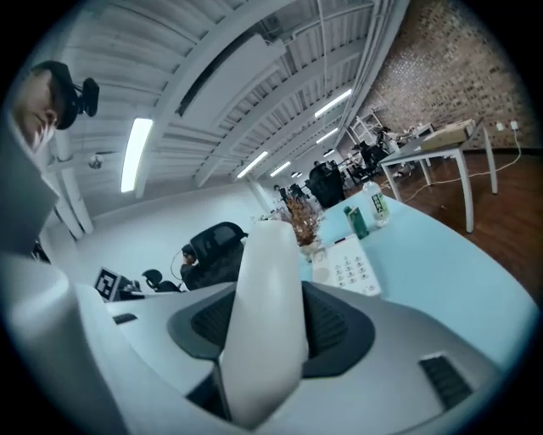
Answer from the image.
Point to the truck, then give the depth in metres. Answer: I'd need a view that shows the truck, and this one doesn't.
Distance of the handset at 346,267 from the lens? Answer: It's about 0.31 metres away.
